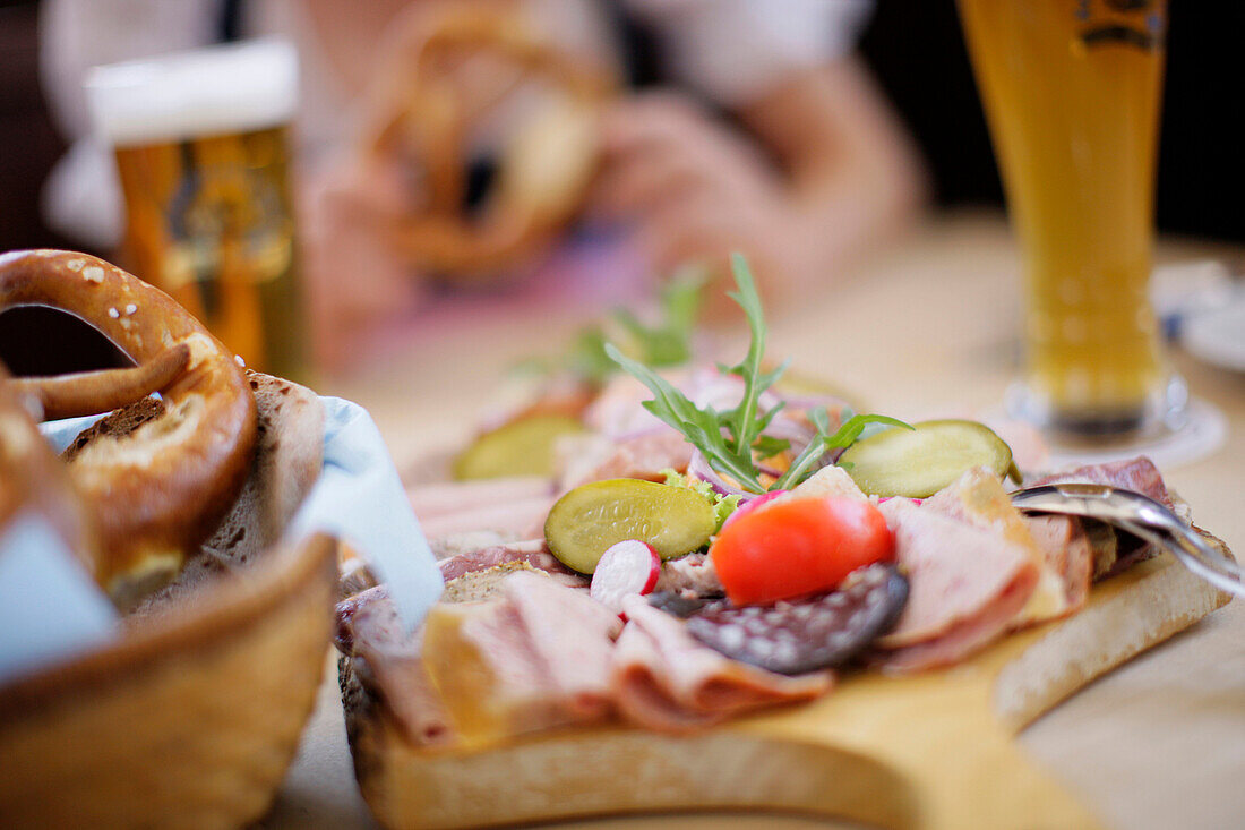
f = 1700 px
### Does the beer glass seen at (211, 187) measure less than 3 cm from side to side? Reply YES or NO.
NO

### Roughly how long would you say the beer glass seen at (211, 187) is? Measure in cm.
15.4

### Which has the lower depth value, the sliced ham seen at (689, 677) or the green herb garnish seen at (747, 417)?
sliced ham

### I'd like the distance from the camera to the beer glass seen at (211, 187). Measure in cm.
79.7

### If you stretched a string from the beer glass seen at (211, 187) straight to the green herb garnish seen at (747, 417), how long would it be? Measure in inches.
14.5

